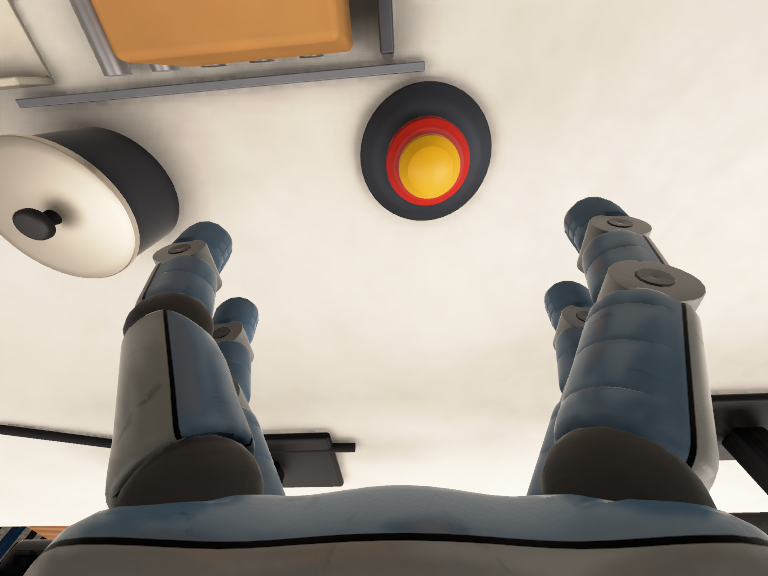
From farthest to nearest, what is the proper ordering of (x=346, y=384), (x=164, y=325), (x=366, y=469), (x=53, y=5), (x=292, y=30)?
(x=366, y=469) → (x=346, y=384) → (x=53, y=5) → (x=292, y=30) → (x=164, y=325)

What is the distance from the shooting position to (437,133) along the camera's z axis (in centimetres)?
26.0

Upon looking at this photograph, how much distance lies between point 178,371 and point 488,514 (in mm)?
54

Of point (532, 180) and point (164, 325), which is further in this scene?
point (532, 180)

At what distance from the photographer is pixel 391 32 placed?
8.27 inches

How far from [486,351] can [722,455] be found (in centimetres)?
51.3

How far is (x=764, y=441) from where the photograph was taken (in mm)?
488

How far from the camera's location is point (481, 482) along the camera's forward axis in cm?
65.9

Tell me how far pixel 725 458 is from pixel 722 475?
0.109 meters

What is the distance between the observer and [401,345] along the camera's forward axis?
0.448m

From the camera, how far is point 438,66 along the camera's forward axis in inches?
10.58

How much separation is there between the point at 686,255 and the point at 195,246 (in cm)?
48.6

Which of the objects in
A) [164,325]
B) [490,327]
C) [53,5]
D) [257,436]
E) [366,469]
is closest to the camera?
[164,325]

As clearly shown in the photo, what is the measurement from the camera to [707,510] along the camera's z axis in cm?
3.2

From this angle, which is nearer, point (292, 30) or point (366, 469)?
point (292, 30)

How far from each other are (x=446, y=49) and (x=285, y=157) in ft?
0.564

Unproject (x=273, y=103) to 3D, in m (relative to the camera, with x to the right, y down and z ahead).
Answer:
(-0.100, -0.167, 0.286)

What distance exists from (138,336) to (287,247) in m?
0.312

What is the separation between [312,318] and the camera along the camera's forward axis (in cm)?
42.4

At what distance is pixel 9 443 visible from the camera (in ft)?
1.990

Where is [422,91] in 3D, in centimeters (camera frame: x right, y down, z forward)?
(3.2, -16.6, 26.6)

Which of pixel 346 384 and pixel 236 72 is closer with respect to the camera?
pixel 236 72

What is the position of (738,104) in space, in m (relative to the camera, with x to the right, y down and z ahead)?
(0.315, -0.163, 0.280)
